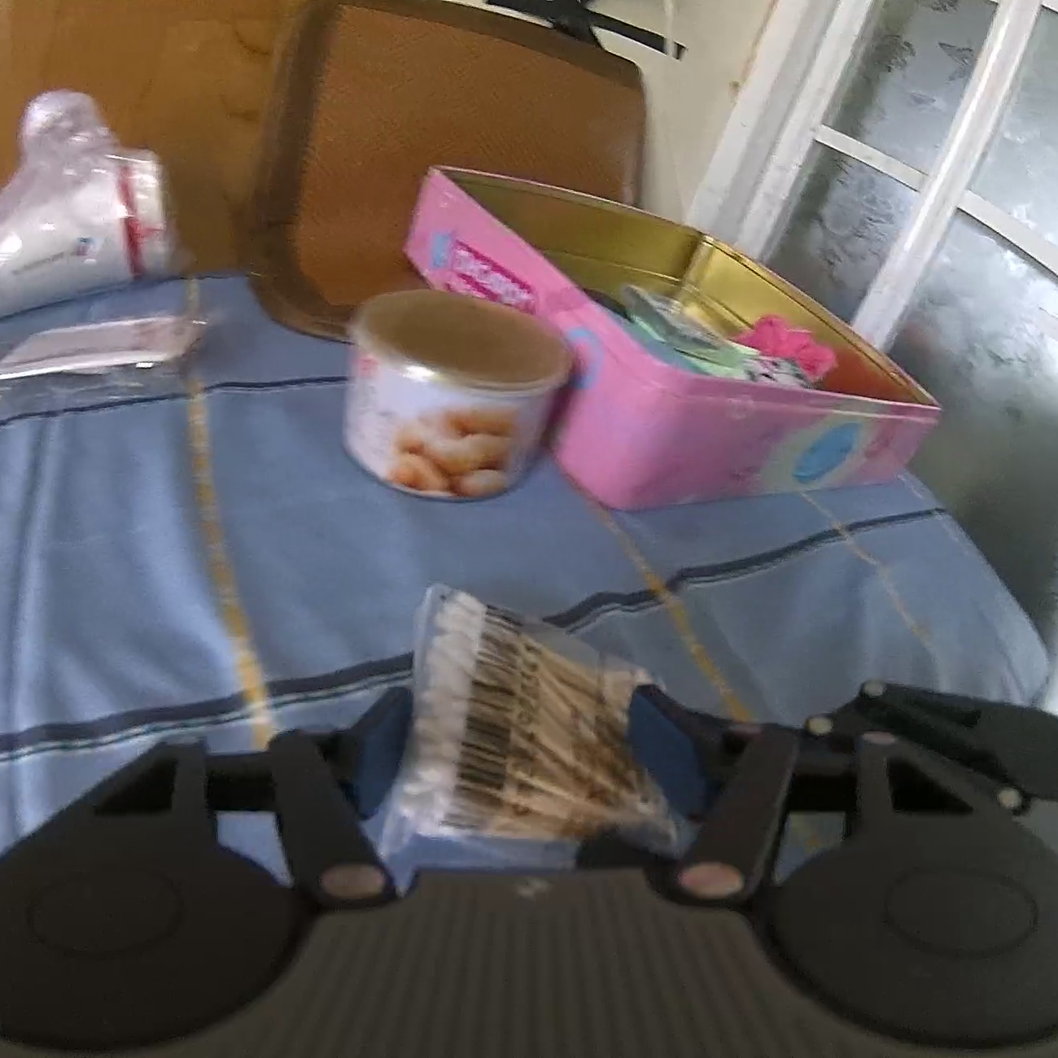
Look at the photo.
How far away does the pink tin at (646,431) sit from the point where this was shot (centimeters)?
approx. 23.2 centimeters
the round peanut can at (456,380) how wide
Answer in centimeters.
approx. 7.7 centimeters
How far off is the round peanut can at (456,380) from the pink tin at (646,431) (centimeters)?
approx. 7.9 centimeters
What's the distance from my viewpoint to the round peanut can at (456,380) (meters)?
approx. 0.197 meters
